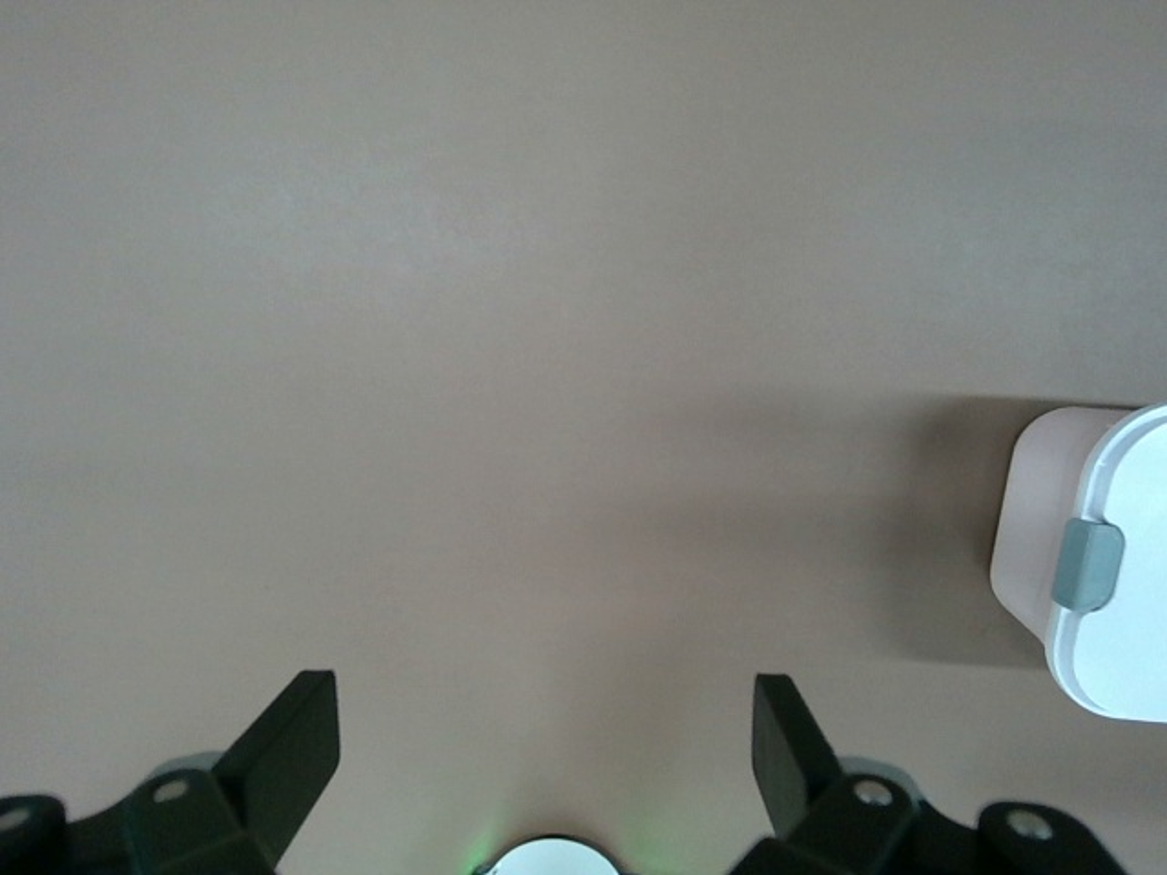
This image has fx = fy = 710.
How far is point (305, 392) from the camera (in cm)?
63.3
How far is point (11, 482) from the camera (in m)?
0.652
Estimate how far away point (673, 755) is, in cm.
70.0
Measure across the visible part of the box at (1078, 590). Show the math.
True size ≈ 22.8 cm
Edges: (1078, 409), (1078, 702)
Apparent size = 702 - 409 = 293 px
